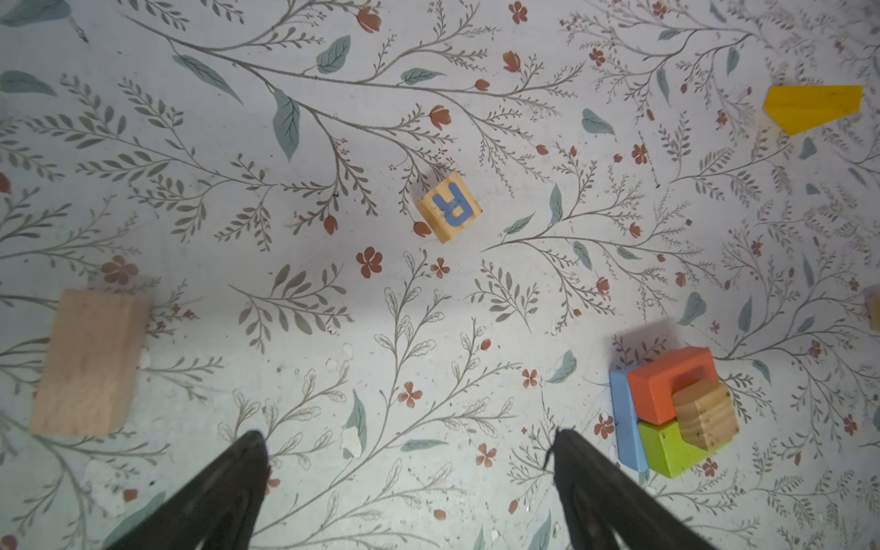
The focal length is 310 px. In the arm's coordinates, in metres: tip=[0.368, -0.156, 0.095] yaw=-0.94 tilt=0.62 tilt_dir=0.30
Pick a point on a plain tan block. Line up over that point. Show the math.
Plain tan block: pixel (88, 362)
Where the gripper would land: (375, 383)
Offset right in the picture ≈ -0.133 m
Offset up in the picture ≈ 0.018 m
Picture right, in the arm's axes = (cos(yaw), sin(yaw)) = (cos(-0.94), sin(-0.94)) = (0.590, -0.808)
Picture up, in the arm's axes = (-sin(yaw), cos(yaw)) = (0.808, 0.590)
Move = offset right * picture right + offset up * picture up = -0.133 * (0.590, -0.808) + 0.018 * (0.808, 0.590) = (-0.064, 0.118) m
New position = tip + move = (0.368, -0.156) + (-0.064, 0.118) = (0.304, -0.038) m
Distance to move = sqrt((-0.064)^2 + 0.118^2) = 0.134 m
Lined up before moving (within 0.02 m)? 0.134 >= 0.02, so no
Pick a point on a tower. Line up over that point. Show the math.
Tower: pixel (676, 409)
Where the gripper would land: (375, 383)
Offset right in the picture ≈ 0.190 m
Offset up in the picture ≈ -0.019 m
Picture right, in the arm's axes = (cos(yaw), sin(yaw)) = (cos(-0.94), sin(-0.94)) = (0.590, -0.808)
Picture up, in the arm's axes = (-sin(yaw), cos(yaw)) = (0.808, 0.590)
Move = offset right * picture right + offset up * picture up = 0.190 * (0.590, -0.808) + (-0.019) * (0.808, 0.590) = (0.097, -0.165) m
New position = tip + move = (0.368, -0.156) + (0.097, -0.165) = (0.465, -0.321) m
Distance to move = sqrt(0.097^2 + (-0.165)^2) = 0.191 m
Lined up before moving (within 0.02 m)? 0.191 >= 0.02, so no
